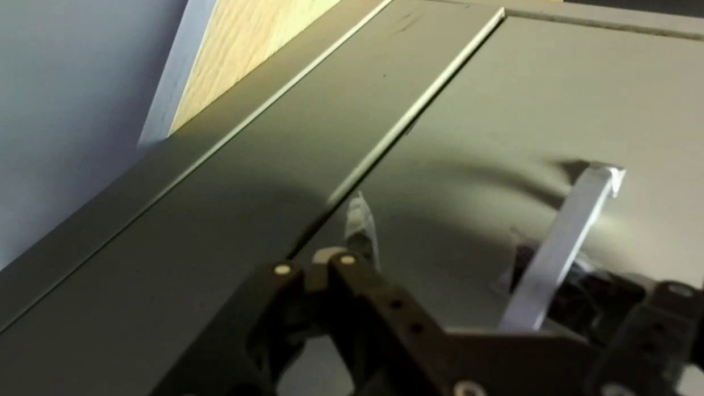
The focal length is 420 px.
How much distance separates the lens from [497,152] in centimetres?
20.0

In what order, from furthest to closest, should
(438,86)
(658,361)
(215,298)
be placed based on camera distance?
(438,86) → (215,298) → (658,361)

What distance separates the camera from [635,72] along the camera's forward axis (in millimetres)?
217

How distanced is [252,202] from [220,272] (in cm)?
4.0

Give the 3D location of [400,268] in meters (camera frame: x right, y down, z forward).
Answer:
(0.020, 0.028, 0.168)

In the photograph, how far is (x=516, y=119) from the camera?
0.695 ft

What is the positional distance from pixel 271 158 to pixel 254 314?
0.140 metres

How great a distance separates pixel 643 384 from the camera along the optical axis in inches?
2.73

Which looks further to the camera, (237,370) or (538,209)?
(538,209)

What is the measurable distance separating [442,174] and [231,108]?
14.4 cm

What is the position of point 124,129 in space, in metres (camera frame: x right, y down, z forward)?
(-0.157, -0.047, 0.291)

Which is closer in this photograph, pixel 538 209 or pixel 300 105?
pixel 538 209

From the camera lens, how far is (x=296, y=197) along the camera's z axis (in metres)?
0.203

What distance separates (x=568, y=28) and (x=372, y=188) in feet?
0.550

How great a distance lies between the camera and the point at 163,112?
263 millimetres

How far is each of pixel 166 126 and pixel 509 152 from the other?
0.202 meters

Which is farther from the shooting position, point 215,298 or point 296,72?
point 296,72

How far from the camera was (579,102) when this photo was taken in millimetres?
211

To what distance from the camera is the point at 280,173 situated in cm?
21.7

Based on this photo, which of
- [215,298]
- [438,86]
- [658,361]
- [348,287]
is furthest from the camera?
[438,86]

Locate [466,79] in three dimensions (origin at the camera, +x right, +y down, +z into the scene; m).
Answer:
(0.066, -0.069, 0.241)

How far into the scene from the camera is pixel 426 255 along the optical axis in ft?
0.557

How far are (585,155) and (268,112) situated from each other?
17.3cm
